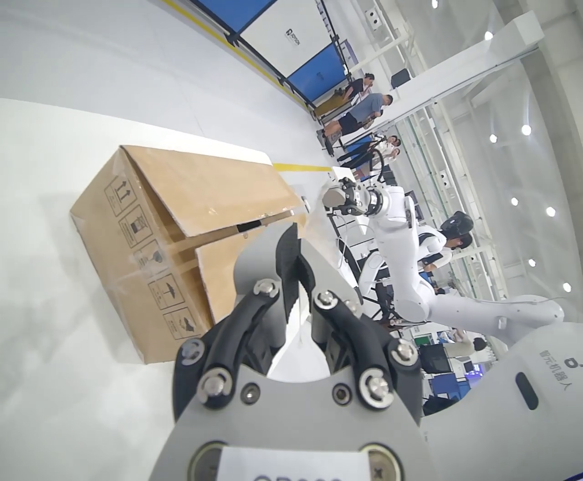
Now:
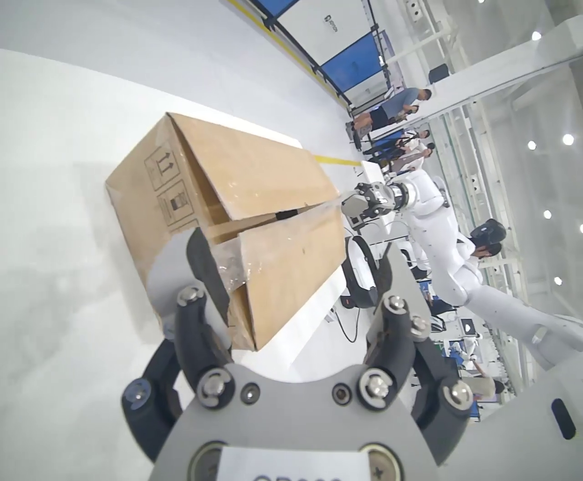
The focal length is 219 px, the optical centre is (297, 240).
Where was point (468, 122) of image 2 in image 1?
[432, 122]
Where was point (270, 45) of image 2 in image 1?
[235, 61]
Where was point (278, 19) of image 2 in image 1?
[241, 34]
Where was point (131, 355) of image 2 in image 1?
[107, 375]
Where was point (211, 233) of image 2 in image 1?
[171, 250]
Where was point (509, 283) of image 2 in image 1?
[487, 270]
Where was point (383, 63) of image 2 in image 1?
[347, 72]
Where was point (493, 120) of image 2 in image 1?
[455, 118]
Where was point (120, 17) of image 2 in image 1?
[80, 42]
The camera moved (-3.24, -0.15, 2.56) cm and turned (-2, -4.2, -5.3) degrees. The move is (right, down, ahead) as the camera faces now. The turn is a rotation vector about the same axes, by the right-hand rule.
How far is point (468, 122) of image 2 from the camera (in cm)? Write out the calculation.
In image 1: (432, 122)
Lens distortion: too large to triangulate
Depth by eye ≈ 458.8 cm
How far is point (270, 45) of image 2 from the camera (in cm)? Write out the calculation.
In image 1: (235, 61)
Lens distortion: too large to triangulate
Depth by eye ≈ 234.6 cm
